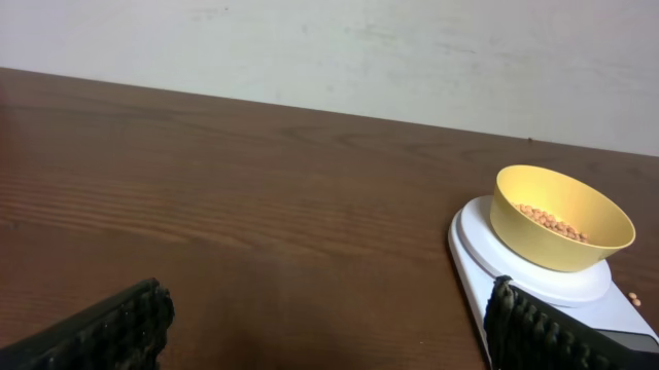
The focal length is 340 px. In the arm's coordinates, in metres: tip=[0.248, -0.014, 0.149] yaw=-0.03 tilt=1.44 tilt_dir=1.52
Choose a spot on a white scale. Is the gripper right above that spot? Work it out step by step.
White scale: pixel (582, 292)
Where the gripper would land: below the picture
Offset right in the picture ≈ 0.236 m
Offset up in the picture ≈ 0.126 m
Picture right, in the arm's axes = (cos(yaw), sin(yaw)) = (cos(-0.03), sin(-0.03)) = (1.000, -0.030)
Picture up, in the arm's axes = (-sin(yaw), cos(yaw)) = (0.030, 1.000)
Move = offset right · picture right + offset up · picture up = 0.236 · (1.000, -0.030) + 0.126 · (0.030, 1.000) = (0.240, 0.119) m
Goal = tip + move = (0.248, -0.014) + (0.240, 0.119) = (0.488, 0.105) m
Distance to move = √(0.240² + 0.119²) = 0.268 m
Lined up (within 0.02 m)? 0.268 ≥ 0.02, so no
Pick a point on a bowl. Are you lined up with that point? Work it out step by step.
Bowl: pixel (531, 185)
Where the gripper would land: below the picture
Offset right in the picture ≈ 0.229 m
Offset up in the picture ≈ 0.237 m
Picture right, in the arm's axes = (cos(yaw), sin(yaw)) = (cos(-0.03), sin(-0.03)) = (1.000, -0.030)
Picture up, in the arm's axes = (-sin(yaw), cos(yaw)) = (0.030, 1.000)
Move = offset right · picture right + offset up · picture up = 0.229 · (1.000, -0.030) + 0.237 · (0.030, 1.000) = (0.236, 0.230) m
Goal = tip + move = (0.248, -0.014) + (0.236, 0.230) = (0.484, 0.216) m
Distance to move = √(0.236² + 0.230²) = 0.330 m
Lined up (within 0.02 m)? 0.330 ≥ 0.02, so no
